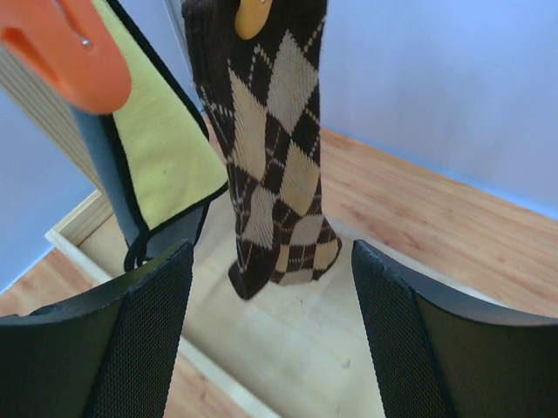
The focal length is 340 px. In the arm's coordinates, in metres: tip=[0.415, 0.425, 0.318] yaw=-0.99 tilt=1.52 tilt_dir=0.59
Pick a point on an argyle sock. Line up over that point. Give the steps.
Argyle sock: pixel (258, 83)
Spot straight below the gripper: (305, 380)
Offset right in the image ≈ 0.001 m
Offset up in the image ≈ 0.049 m
Image right, in the arm's axes = (cos(yaw), sin(yaw)) = (cos(-0.99), sin(-0.99)) = (0.549, -0.836)
Image up, in the arm's axes = (-sin(yaw), cos(yaw)) = (0.836, 0.549)
Move = offset right * image right + offset up * image up = 0.001 * (0.549, -0.836) + 0.049 * (0.836, 0.549) = (0.042, 0.026) m
Target = tip + move = (0.415, 0.425) + (0.042, 0.026) = (0.457, 0.451) m
Distance to move = sqrt(0.042^2 + 0.026^2) = 0.049 m
Lined up before the move (within 0.02 m)? 0.049 >= 0.02, so no
